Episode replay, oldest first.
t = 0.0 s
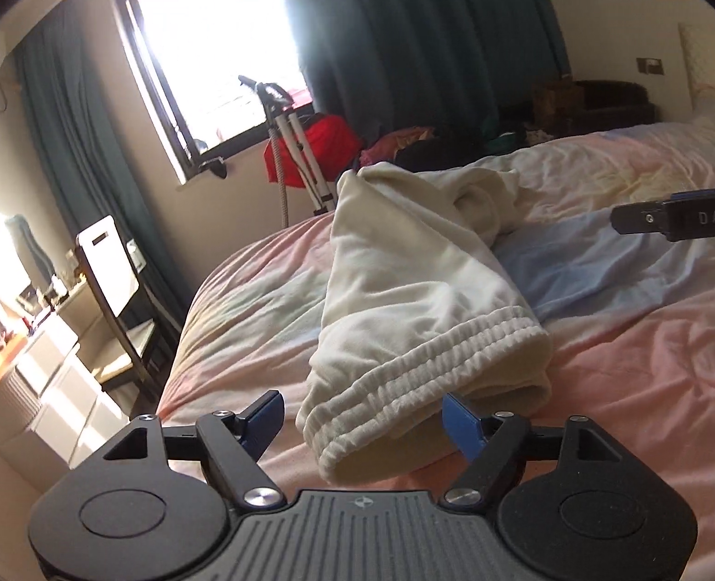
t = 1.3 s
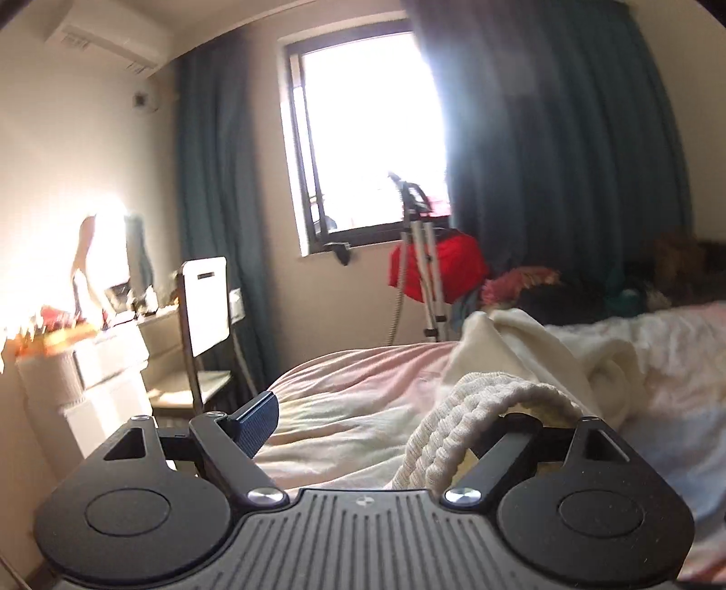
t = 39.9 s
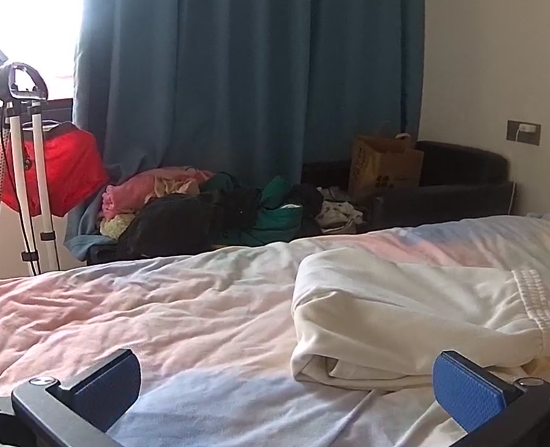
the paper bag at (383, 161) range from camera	1.835 m
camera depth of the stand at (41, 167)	1.302 m
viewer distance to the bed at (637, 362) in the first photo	0.216 m
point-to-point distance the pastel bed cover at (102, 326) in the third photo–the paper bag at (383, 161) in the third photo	1.461 m
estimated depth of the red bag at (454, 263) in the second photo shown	1.326 m
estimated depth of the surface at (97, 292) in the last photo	0.710 m
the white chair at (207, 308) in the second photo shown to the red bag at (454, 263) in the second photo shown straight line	1.022 m
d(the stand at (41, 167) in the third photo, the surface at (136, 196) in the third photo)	0.353 m
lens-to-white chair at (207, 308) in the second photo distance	1.273 m
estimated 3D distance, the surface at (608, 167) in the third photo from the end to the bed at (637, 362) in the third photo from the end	0.559 m
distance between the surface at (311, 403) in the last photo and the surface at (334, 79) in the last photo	1.758 m
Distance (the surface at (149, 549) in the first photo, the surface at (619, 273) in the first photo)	0.435 m
